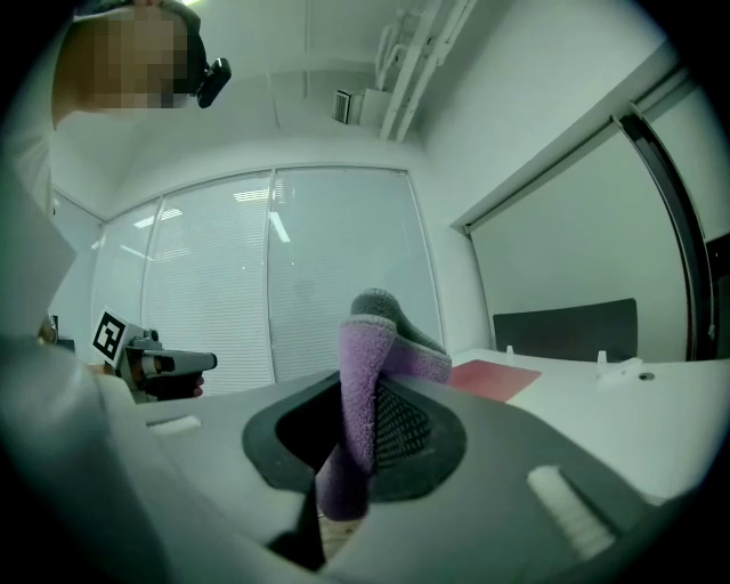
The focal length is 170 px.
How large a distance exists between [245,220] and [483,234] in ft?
6.344

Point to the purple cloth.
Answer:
[363,392]

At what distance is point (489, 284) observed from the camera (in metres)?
1.221

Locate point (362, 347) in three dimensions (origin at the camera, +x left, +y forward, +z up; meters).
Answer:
(0.000, 0.083, -0.030)

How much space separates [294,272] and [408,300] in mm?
847

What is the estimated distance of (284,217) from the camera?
1.217 meters

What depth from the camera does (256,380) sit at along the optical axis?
95.4 centimetres

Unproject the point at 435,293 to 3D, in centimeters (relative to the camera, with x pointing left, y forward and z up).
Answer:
(-57.9, 129.5, -4.9)

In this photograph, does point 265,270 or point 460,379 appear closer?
point 460,379

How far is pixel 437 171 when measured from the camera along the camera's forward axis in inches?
59.11

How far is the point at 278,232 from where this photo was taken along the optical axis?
1189 mm

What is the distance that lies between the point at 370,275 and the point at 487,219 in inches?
42.57

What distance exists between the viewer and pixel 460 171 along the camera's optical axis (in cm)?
120.9

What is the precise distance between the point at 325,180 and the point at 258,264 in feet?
2.937

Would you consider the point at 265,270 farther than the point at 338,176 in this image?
No

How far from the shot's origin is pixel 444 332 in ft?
4.019

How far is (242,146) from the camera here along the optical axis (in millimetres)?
1260
